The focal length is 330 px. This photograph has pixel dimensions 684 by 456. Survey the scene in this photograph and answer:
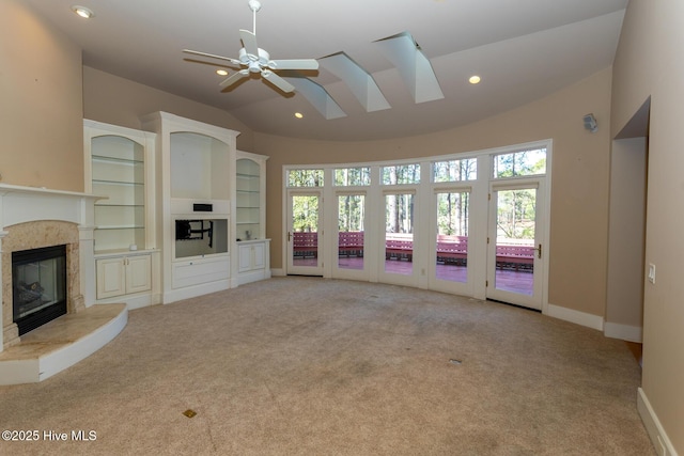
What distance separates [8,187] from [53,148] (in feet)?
3.68

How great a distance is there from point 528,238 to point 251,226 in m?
5.09

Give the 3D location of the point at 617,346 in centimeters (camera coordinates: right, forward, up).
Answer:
(291, 351, -125)

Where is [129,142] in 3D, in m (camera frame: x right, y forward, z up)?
(-3.17, 4.95, 1.28)

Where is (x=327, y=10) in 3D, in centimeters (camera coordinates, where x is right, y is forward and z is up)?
(-14, 325, 214)

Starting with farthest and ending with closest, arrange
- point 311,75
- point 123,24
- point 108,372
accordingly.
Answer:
1. point 311,75
2. point 123,24
3. point 108,372

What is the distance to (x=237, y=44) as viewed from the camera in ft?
12.8

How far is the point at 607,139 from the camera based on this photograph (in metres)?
3.88

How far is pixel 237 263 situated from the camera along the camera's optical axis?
250 inches

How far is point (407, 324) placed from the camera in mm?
4191

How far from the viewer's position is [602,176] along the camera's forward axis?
394 cm

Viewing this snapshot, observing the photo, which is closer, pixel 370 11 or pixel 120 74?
pixel 370 11

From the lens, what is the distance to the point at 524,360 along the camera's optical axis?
3.15 m

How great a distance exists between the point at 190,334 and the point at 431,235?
13.6ft

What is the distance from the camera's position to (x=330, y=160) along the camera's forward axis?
7004 mm

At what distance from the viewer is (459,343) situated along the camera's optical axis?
3.57 meters

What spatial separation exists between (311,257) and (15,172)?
4.94m

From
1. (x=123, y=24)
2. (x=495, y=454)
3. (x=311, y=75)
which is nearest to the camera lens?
(x=495, y=454)

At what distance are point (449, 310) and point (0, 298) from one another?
16.1ft

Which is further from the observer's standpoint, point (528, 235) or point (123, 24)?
point (528, 235)

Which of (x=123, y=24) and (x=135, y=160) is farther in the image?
(x=135, y=160)

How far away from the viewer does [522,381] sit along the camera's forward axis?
275 centimetres

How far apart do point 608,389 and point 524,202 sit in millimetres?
2845
